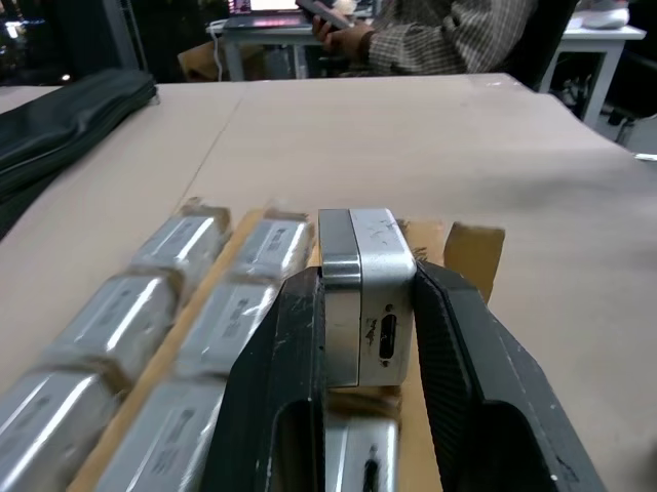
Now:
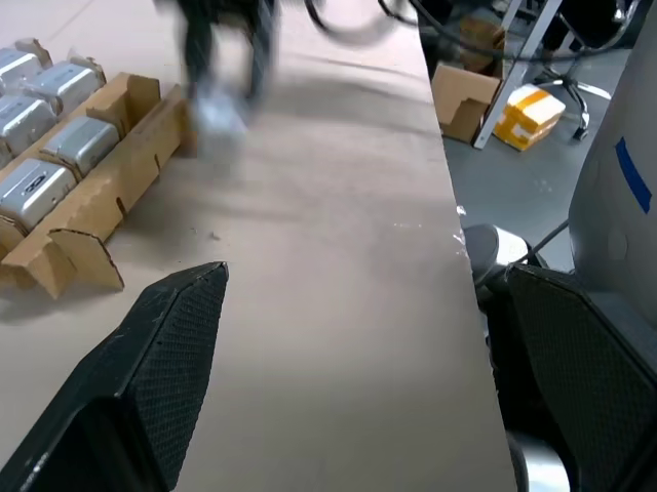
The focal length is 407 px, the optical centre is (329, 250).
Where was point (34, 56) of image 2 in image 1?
[213, 221]
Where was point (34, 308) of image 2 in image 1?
out of view
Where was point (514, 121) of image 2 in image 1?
hidden
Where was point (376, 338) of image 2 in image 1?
out of view
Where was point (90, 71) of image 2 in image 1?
[304, 226]
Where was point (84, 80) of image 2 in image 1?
[303, 241]
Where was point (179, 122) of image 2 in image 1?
hidden
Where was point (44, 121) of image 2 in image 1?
hidden
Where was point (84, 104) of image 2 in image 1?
hidden
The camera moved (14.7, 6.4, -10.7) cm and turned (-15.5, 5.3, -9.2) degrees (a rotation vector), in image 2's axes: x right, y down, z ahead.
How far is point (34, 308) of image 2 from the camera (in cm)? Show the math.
Same point in image 1: out of view, so can't triangulate
Depth ≈ 21.2 cm
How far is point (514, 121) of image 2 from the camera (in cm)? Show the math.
Same point in image 1: hidden, so can't triangulate
Depth ≈ 158.6 cm
